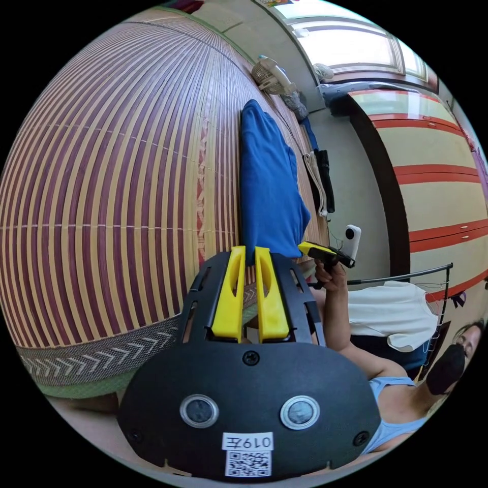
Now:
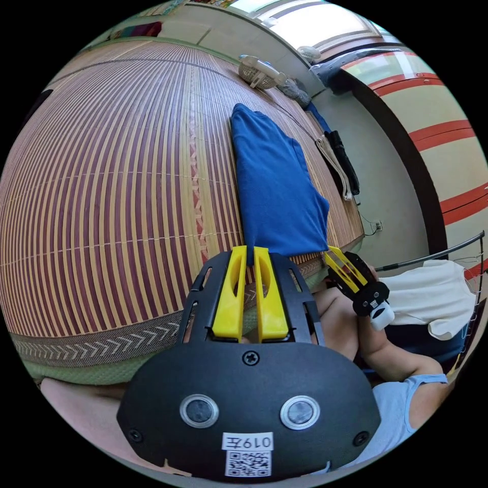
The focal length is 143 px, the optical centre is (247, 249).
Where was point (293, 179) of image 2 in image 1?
[286, 188]
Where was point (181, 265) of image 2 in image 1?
[177, 263]
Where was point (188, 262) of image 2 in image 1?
[184, 261]
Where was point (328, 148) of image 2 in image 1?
[314, 165]
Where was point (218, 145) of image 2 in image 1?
[227, 137]
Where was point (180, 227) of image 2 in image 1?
[180, 219]
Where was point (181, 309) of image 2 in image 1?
[172, 316]
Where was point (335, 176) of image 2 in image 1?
[315, 192]
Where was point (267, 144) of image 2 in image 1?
[270, 147]
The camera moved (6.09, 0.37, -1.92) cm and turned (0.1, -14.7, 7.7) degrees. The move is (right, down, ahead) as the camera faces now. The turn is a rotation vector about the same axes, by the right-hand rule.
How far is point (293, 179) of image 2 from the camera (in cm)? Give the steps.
Match in image 1: (286, 188)
Lens distortion: too large to triangulate
Estimated depth: about 41.9 cm
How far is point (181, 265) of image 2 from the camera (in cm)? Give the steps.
Match in image 1: (177, 263)
Lens distortion: too large to triangulate
Estimated depth: about 20.8 cm
